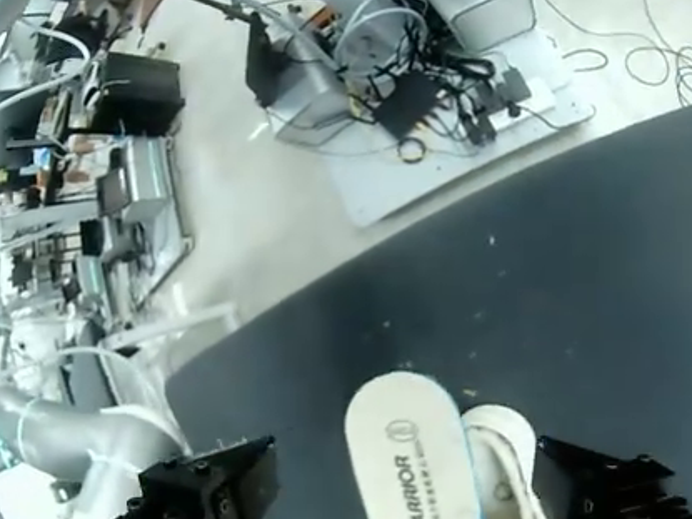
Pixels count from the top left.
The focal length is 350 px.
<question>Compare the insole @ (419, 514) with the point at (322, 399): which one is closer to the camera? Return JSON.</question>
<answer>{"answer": "insole @ (419, 514)"}</answer>
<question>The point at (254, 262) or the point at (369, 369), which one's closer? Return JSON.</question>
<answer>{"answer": "point at (369, 369)"}</answer>
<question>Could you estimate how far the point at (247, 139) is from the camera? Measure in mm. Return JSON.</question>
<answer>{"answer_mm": 1460}</answer>
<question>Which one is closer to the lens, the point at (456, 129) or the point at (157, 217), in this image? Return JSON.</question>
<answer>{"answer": "point at (456, 129)"}</answer>
